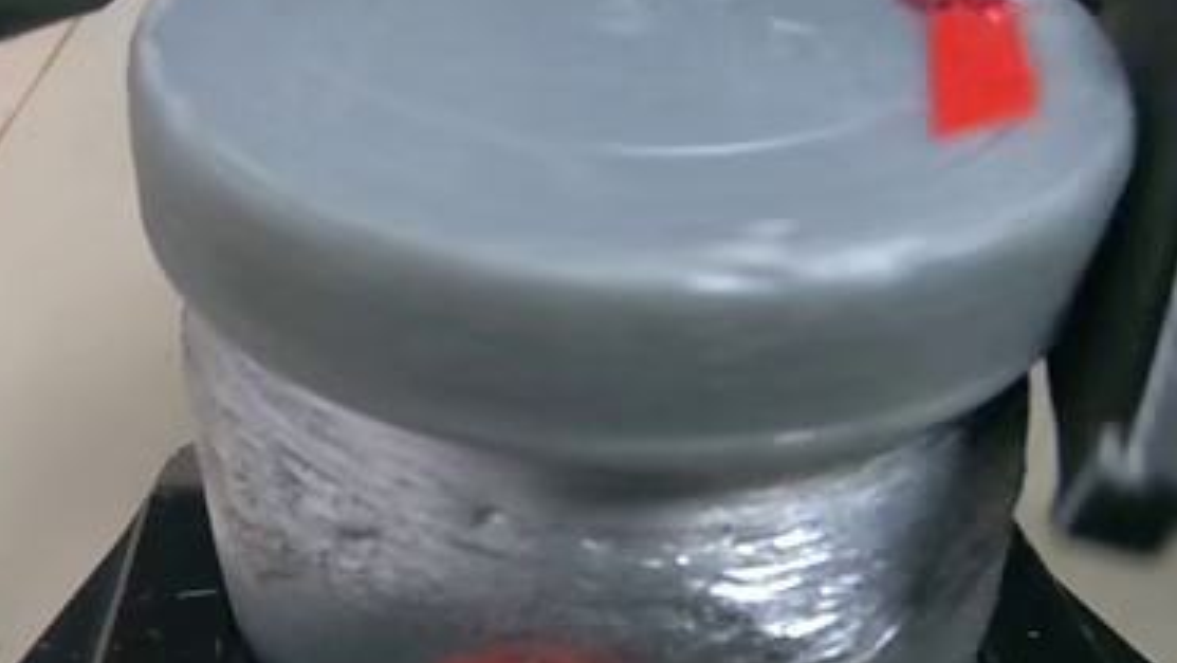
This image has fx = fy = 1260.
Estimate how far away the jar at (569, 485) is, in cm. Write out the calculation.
Actual span ≈ 3.9 cm
Edge pixels: (210, 506), (1018, 461)
Apparent span = √((1018 - 210)² + (506 - 461)²) = 809 px
Depth = focal length · actual span / apparent span = 1260 · 3.9 / 809 = 6.1 cm
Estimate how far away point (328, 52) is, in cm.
5.7
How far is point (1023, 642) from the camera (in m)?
0.067
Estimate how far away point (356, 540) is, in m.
0.056
